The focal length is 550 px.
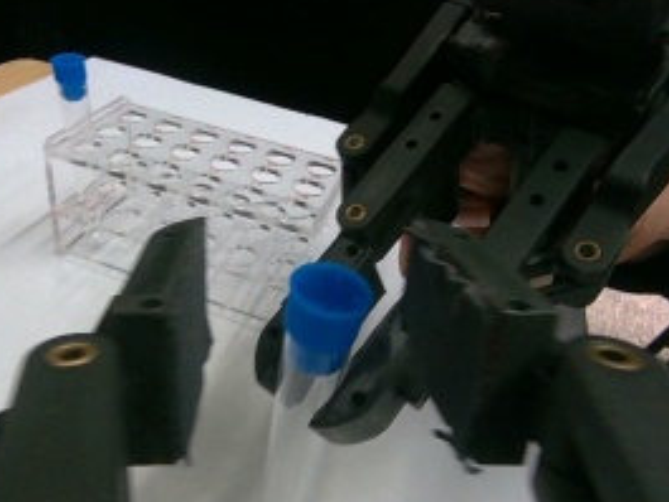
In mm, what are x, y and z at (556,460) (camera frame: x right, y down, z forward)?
(27, 26, 72)

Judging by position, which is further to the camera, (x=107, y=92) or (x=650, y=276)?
(x=107, y=92)

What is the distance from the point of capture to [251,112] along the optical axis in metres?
0.52

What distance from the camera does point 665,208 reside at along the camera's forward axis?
0.554 ft

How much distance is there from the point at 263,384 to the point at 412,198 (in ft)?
0.21

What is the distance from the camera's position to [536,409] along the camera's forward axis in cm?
7.8

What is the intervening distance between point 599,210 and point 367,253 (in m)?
0.05

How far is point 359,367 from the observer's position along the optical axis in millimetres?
119

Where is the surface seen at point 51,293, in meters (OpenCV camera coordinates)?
(-0.155, 0.024, 0.282)

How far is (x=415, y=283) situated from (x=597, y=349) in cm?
3.1

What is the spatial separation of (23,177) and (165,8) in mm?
860

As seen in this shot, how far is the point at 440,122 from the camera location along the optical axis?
0.15 meters

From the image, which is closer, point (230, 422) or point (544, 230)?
point (544, 230)

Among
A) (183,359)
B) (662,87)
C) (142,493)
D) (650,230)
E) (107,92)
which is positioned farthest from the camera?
(107,92)

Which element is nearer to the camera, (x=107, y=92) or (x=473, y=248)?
(x=473, y=248)

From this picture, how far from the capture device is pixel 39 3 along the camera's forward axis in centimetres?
125.4

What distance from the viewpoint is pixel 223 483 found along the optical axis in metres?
0.22

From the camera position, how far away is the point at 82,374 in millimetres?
62

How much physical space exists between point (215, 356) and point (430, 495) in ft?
0.38

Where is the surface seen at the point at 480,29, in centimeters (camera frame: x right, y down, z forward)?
(3.9, -6.0, 15.4)

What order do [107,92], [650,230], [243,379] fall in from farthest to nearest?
[107,92] > [243,379] > [650,230]

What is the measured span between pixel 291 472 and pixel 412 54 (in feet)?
0.38

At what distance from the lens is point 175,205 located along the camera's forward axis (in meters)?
0.27
